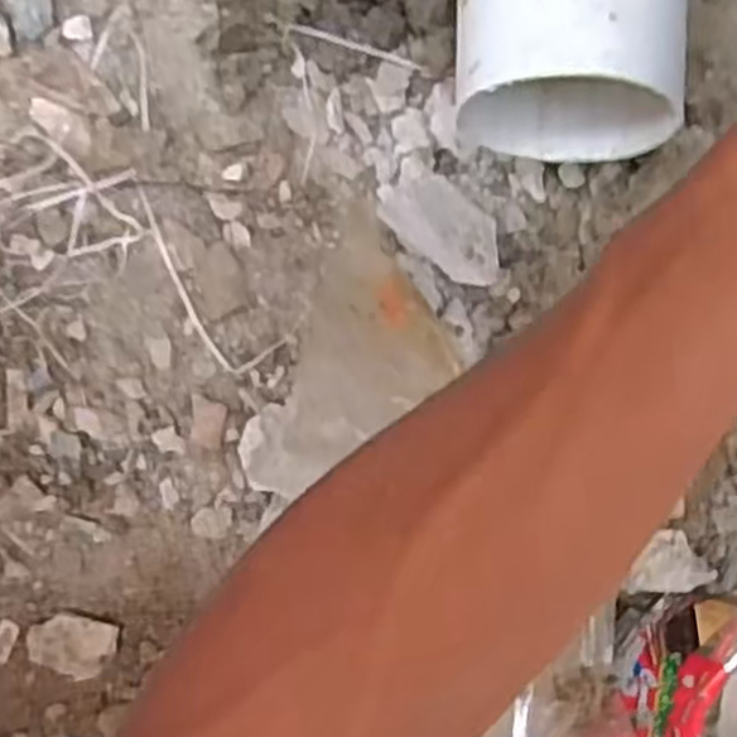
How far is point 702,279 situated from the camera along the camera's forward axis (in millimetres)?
234

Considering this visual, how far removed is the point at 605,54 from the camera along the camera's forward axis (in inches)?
13.95

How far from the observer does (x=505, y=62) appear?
1.218ft

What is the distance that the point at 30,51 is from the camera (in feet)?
1.611

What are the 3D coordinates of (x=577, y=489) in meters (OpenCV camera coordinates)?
(0.049, 0.028, 0.220)

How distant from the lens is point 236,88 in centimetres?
49.4

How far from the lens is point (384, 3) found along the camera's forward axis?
513mm

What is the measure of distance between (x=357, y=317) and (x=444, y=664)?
0.704 feet

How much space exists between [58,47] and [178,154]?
0.066 metres

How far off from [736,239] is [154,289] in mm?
306

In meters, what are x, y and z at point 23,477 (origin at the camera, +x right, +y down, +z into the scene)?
(-0.159, 0.054, 0.473)

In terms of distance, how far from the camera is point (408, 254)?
1.581 feet

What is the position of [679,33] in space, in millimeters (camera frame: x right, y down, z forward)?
(117, -123, 375)

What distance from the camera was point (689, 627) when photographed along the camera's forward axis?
1.429 ft

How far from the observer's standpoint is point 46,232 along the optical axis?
48.1 cm

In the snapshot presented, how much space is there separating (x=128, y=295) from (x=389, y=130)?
0.509 ft

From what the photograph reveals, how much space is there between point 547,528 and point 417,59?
1.141 feet

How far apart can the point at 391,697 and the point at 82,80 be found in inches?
14.48
